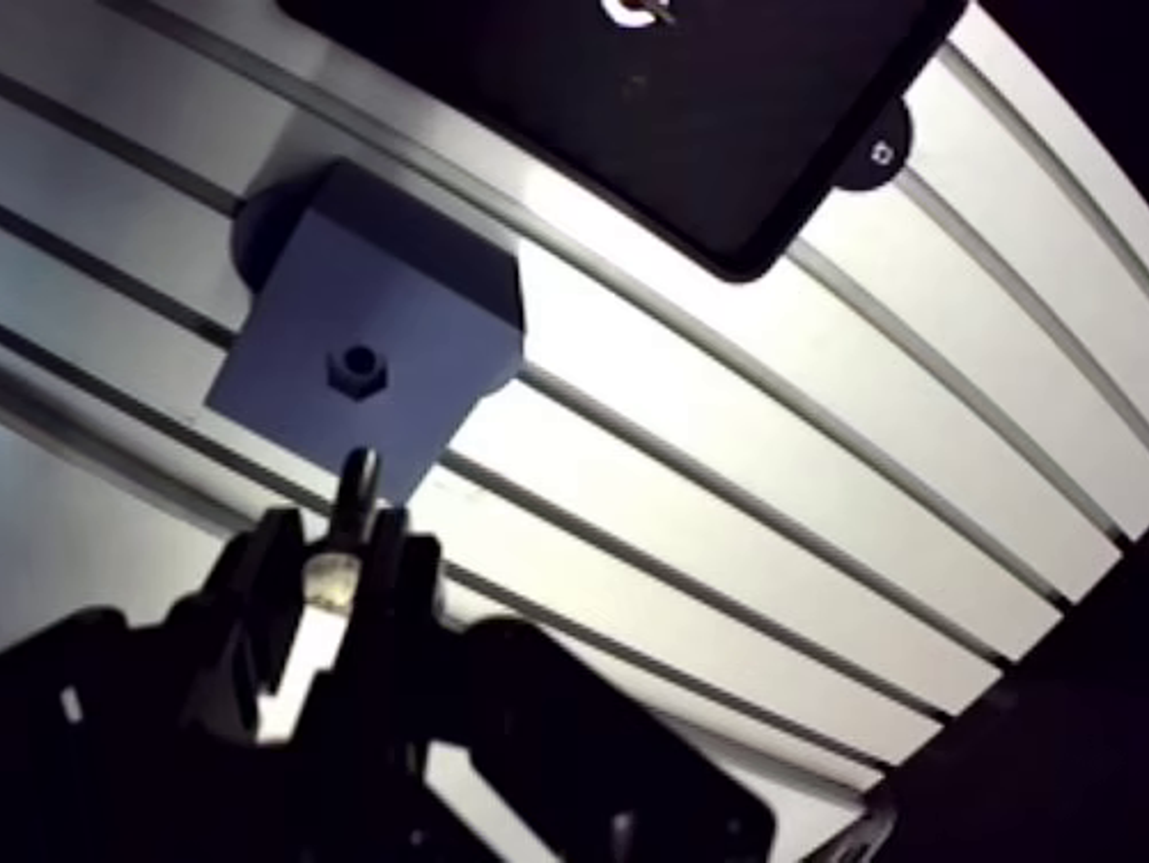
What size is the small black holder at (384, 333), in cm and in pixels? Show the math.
True size ≈ 9.4 cm
Edge pixels: (293, 450), (425, 205)
Size in the image = √((425 − 293)² + (450 − 205)²) = 278 px
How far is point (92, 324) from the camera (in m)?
0.326
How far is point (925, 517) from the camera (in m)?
0.379
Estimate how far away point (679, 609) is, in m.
0.404
